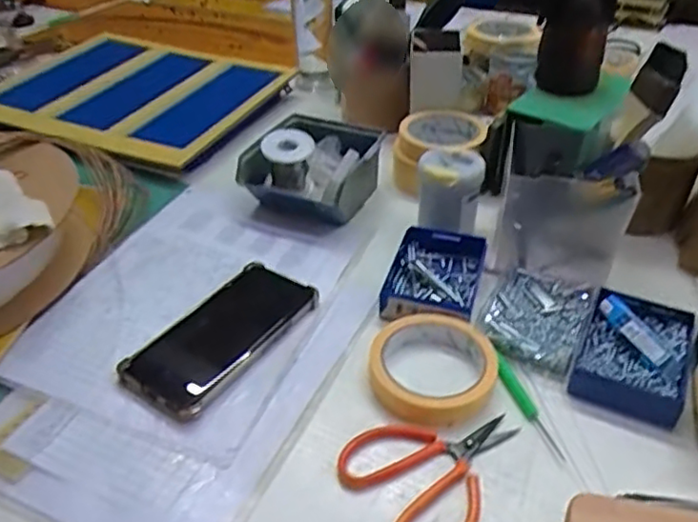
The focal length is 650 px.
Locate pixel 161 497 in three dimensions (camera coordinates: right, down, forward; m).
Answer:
(-0.125, 0.158, 0.436)

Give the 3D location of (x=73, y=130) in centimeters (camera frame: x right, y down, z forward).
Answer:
(-34.5, -16.4, 81.9)

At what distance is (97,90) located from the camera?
1.068 metres

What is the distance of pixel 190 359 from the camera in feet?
1.755

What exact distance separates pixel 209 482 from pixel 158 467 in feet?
0.132

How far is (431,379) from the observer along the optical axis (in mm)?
531

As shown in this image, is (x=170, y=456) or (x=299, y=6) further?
(x=299, y=6)

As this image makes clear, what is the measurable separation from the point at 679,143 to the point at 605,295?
162 millimetres

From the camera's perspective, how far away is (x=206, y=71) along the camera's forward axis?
1.031 metres

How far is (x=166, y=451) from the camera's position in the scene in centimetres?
46.3

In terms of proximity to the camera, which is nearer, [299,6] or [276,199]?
[276,199]

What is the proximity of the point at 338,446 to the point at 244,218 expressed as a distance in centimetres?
33.8

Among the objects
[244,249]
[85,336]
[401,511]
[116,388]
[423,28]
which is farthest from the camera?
[423,28]

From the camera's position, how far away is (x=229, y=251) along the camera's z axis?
2.177ft

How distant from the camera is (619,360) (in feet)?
1.714

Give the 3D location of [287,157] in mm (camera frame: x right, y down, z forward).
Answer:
(-67, -113, 715)

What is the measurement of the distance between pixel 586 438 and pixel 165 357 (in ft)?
1.092

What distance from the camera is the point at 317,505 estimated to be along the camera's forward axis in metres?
0.425

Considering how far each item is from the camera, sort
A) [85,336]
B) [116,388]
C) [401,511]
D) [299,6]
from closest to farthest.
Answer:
[401,511] → [116,388] → [85,336] → [299,6]

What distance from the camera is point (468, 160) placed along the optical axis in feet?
2.080

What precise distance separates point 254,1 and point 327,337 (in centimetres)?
118.1

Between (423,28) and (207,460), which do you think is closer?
(207,460)

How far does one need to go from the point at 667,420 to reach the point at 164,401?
14.56 inches
